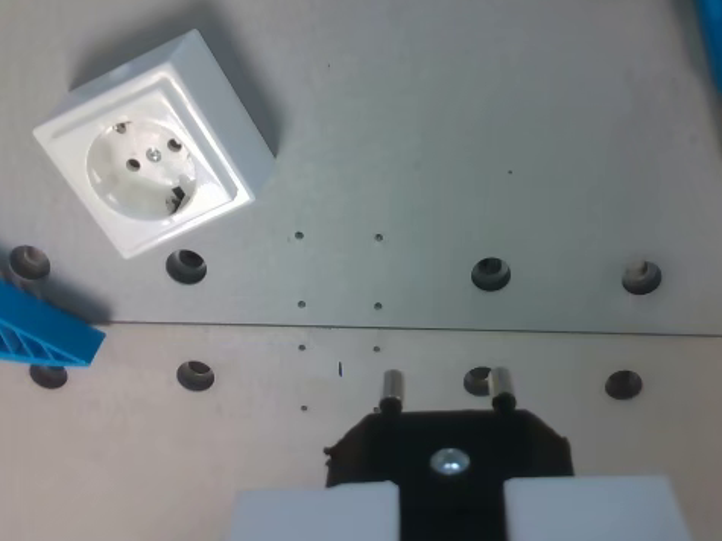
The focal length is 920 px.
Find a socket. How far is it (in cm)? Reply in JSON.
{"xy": [154, 142], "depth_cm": 36.1}
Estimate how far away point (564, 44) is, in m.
0.378
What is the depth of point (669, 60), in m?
0.381
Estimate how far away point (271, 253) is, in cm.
42.0
